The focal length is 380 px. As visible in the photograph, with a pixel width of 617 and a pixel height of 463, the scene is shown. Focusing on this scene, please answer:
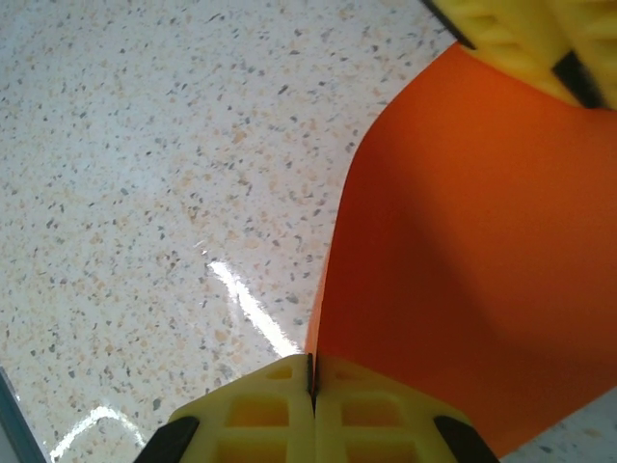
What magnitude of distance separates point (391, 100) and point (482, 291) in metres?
0.068

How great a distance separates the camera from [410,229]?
122mm

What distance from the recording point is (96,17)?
0.180 metres

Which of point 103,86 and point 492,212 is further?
point 103,86

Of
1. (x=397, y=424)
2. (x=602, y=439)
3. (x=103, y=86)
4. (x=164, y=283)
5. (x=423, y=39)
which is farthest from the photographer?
(x=103, y=86)

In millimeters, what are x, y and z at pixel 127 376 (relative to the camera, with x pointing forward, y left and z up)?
(156, 76, -59)

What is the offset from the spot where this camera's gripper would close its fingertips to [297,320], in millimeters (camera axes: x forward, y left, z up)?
(39, 6, 5)

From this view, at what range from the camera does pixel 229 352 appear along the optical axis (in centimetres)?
14.0

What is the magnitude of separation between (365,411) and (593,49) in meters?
0.087

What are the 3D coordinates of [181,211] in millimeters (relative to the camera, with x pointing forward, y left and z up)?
(153, 52, 10)

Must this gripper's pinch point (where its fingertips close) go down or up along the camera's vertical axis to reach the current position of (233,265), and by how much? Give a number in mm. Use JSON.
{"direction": "up", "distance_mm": 23}

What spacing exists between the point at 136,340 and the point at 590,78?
0.175 meters

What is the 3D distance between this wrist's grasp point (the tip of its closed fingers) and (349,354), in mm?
33

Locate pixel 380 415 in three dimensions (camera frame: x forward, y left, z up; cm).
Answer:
(7.1, -1.3, -3.4)

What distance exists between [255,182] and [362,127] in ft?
0.143

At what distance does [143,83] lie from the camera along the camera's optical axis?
6.53 inches

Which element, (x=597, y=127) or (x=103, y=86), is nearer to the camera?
(x=597, y=127)

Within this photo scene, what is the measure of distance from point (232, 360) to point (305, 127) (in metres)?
0.090

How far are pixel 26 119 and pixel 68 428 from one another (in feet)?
0.502

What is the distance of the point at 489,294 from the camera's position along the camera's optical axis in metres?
0.111

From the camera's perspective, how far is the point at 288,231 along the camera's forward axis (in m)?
0.136

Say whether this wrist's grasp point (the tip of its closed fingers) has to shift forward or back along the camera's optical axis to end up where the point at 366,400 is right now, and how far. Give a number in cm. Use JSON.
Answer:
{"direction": "back", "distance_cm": 2.3}

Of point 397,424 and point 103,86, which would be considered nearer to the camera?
point 397,424

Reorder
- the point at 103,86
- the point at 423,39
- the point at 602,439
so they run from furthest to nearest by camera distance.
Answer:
the point at 103,86, the point at 423,39, the point at 602,439

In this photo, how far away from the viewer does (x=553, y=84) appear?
0.321 ft

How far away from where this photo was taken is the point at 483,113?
0.114 meters

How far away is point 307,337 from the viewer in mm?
130
